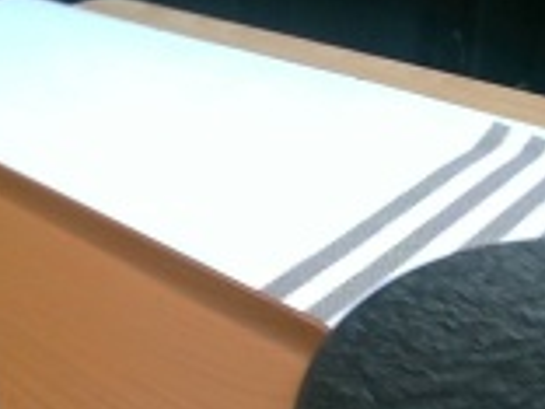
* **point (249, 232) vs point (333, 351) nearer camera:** Point (333, 351)
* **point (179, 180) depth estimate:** 39 centimeters
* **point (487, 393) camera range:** 23 centimeters
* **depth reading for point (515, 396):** 23 centimeters
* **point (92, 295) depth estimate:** 30 centimeters
